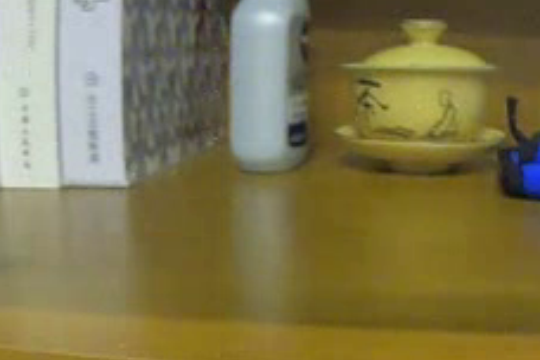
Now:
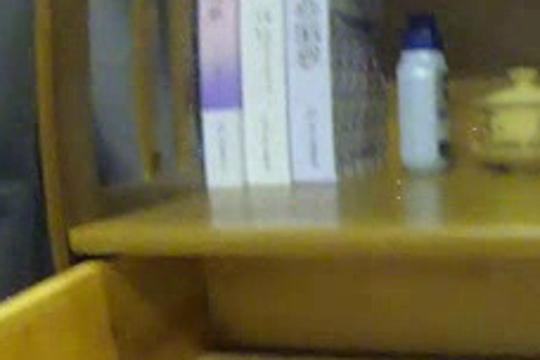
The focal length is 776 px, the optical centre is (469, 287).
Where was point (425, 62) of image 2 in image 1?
[276, 3]
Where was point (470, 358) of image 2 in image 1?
out of view
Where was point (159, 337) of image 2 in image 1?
out of view
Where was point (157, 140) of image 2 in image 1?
out of view
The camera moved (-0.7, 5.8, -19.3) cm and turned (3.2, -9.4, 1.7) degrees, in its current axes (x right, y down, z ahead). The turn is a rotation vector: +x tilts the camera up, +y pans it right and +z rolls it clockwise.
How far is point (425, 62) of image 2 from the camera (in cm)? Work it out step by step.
Same point in image 1: (276, 3)
Lens distortion: too large to triangulate
Estimated depth ≈ 55.3 cm
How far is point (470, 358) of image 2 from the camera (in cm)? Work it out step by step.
Same point in image 1: out of view, so can't triangulate
Estimated depth ≈ 48.3 cm
